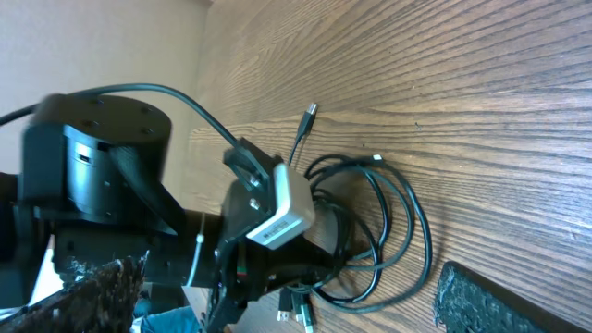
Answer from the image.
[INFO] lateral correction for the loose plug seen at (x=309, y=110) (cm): 1.7 right
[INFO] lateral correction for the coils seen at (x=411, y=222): right
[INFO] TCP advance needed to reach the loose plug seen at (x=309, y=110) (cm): 28.0
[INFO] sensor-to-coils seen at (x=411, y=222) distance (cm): 22.6
